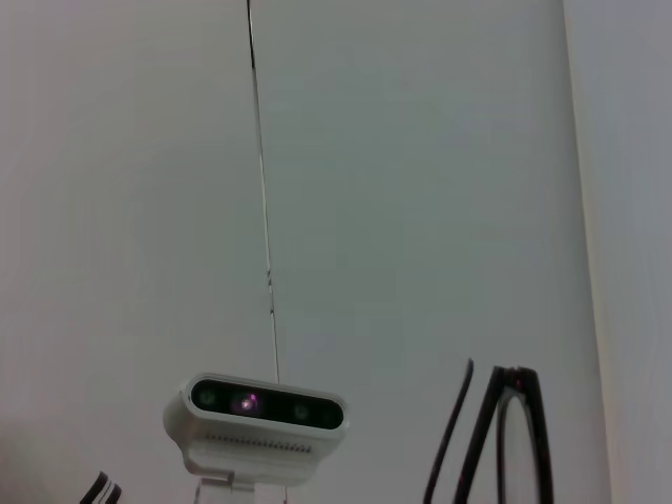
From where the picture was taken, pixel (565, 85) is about 0.785 m away.
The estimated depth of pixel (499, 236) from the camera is 0.770 m.
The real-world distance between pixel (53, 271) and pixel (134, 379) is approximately 0.148 m.
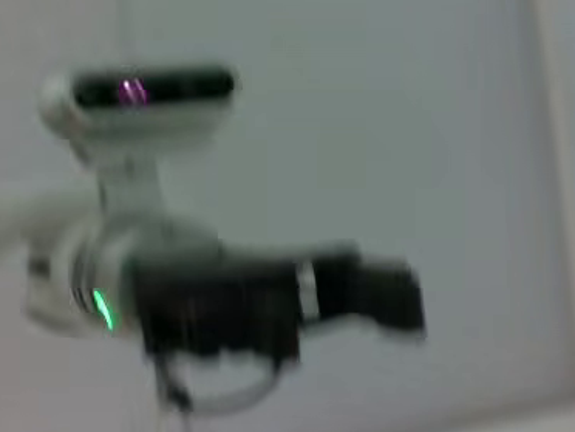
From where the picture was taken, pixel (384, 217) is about 0.854 m away.
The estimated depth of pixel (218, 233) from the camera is 0.817 m.
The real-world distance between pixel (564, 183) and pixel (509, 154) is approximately 0.056 m.
